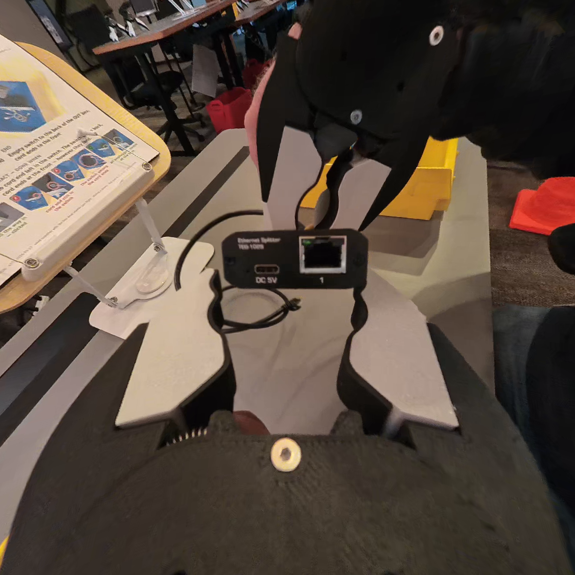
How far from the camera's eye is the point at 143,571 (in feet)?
0.12

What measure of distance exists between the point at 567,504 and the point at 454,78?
14.29 inches

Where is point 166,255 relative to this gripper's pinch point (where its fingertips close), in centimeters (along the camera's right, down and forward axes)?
(-24.8, -5.4, 35.2)

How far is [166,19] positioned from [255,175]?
2.58m

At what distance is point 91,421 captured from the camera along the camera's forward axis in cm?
5.8

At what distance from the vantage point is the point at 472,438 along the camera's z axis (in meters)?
0.06

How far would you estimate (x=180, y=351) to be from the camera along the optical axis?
3.00 inches

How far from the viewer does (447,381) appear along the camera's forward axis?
0.07m

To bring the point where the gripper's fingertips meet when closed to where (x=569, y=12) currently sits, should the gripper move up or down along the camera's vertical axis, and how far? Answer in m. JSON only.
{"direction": "up", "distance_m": 0.044}

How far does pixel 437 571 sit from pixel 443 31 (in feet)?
0.57

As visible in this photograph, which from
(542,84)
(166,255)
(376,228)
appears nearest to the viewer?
(542,84)

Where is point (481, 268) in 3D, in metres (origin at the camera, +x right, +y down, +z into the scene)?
(0.278, -0.027, 0.345)

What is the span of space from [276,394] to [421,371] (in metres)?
0.26

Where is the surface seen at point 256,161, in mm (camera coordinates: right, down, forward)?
(-21, -87, 166)

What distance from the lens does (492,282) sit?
1064 mm

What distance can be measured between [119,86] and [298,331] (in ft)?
10.21

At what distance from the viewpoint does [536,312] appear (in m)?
0.33

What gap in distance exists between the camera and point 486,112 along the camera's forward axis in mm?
179

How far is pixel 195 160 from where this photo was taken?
74.8cm

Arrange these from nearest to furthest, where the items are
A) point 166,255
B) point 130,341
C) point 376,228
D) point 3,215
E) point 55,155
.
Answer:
point 130,341 < point 3,215 < point 55,155 < point 376,228 < point 166,255

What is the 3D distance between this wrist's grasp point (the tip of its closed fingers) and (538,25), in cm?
11.5

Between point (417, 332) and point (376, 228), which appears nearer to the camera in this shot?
point (417, 332)

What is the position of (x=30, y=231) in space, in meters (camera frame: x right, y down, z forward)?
(-0.295, -0.065, 0.278)

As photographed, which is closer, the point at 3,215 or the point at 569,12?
the point at 569,12

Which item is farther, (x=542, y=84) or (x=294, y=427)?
(x=294, y=427)

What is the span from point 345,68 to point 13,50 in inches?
19.28

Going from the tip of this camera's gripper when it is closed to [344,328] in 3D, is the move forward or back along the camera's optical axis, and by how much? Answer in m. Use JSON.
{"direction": "forward", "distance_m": 0.192}
